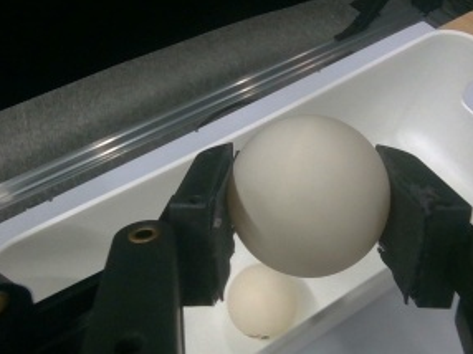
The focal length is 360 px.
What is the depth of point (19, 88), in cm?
106.0
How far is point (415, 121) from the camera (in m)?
0.27
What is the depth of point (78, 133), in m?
1.16
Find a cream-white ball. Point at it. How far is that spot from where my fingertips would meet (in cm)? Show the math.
Where the fingertips would meet: pixel (295, 176), depth ~ 11.2 cm
Cream-white ball: pixel (308, 192), depth ~ 8.0 cm
Forward = object depth - fingertip depth = 8.0 - 11.2 = -3.2 cm
Right of the fingertips ~ 0.0 cm
Down from the fingertips ~ 0.2 cm
Total distance = sqrt(forward**2 + right**2 + down**2) = sqrt((-3.2)**2 + 0.0**2 + 0.2**2) = 3.2 cm
